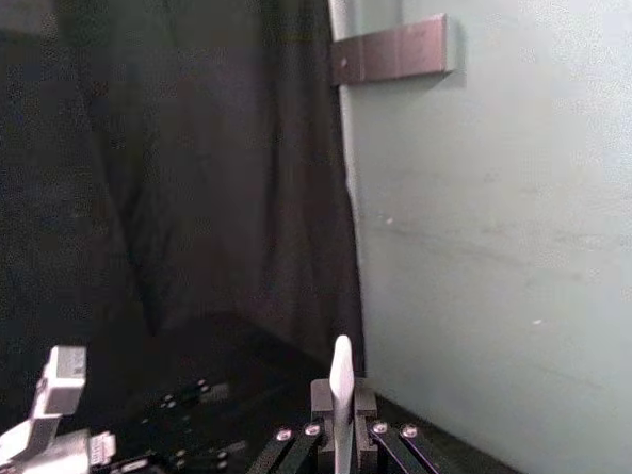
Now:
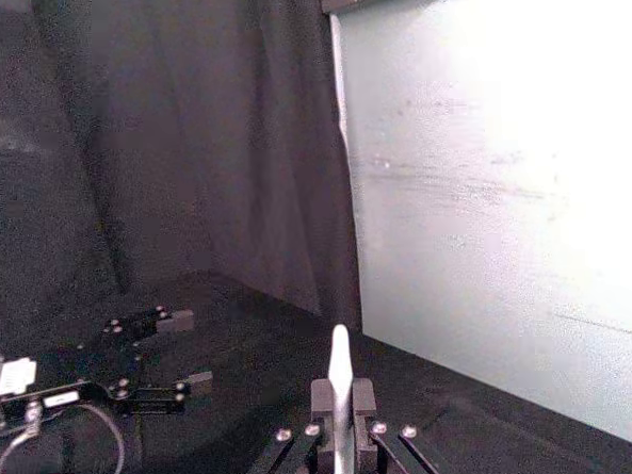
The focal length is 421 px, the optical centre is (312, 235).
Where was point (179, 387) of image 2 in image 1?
[222, 455]
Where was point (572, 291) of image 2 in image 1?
[548, 347]
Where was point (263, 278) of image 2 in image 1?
[276, 317]
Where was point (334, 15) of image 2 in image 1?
[342, 87]
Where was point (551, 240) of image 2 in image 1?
[531, 302]
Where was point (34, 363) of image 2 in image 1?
[113, 437]
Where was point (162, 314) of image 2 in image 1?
[204, 388]
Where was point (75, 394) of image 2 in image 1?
[144, 461]
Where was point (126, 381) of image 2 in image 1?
[183, 452]
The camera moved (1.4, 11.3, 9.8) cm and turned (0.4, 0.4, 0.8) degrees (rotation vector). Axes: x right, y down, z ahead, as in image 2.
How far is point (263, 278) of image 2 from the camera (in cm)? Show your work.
In image 1: (276, 317)
Lens distortion: small
Without the rotation = (276, 317) rotated by (-0.4, -0.4, -0.8) degrees = (274, 321)
Parallax in y = 321 − 278 = 43 px
Pixels from centre = 321 − 235 = 86 px
Depth = (focal length × move down − pixels from centre × move ahead) ÷ parallax = (421 × 11.3 − 86 × 9.8) ÷ 43 = (4757.3 − 842.8) ÷ 43 = 3914.5 ÷ 43 = 91.0 cm
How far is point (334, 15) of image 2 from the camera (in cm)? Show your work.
In image 1: (342, 87)
Lens distortion: small
Without the rotation = (342, 87) rotated by (-0.4, -0.4, -0.8) degrees = (337, 90)
Parallax in y = 90 − 15 = 75 px
Pixels from centre = 90 − 235 = -145 px
Depth = (focal length × move down − pixels from centre × move ahead) ÷ parallax = (421 × 11.3 − (-145) × 9.8) ÷ 75 = (4757.3 − (-1421)) ÷ 75 = 6178.3 ÷ 75 = 82.4 cm
